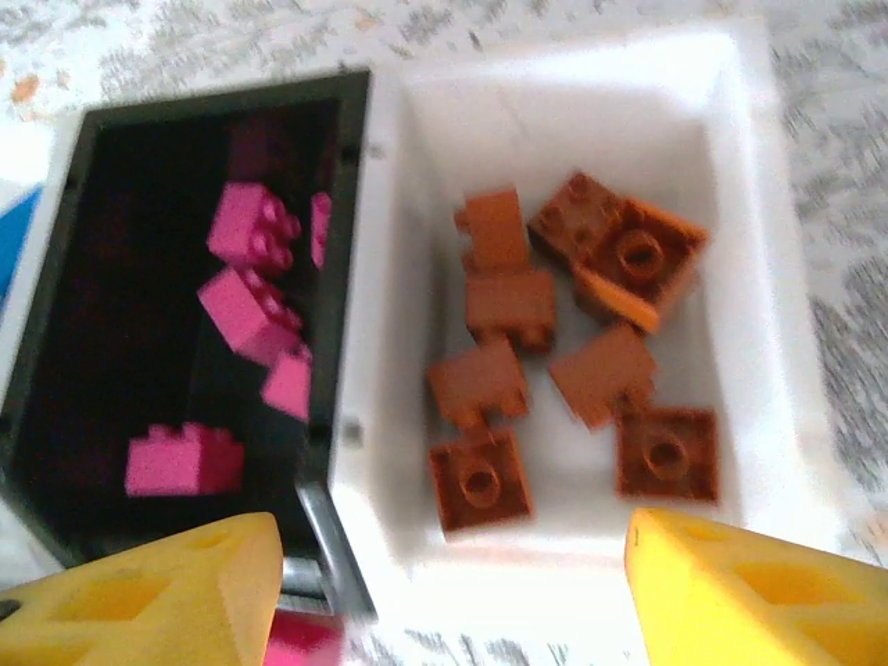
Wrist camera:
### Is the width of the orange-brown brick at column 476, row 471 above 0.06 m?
no

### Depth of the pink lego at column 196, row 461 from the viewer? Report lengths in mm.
~205 mm

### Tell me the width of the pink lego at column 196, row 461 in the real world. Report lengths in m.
~0.026 m

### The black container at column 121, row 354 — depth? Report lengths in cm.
~21.5 cm

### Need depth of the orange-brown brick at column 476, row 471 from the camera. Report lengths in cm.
~19.0 cm

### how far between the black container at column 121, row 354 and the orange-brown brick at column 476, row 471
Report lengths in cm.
~14.9 cm

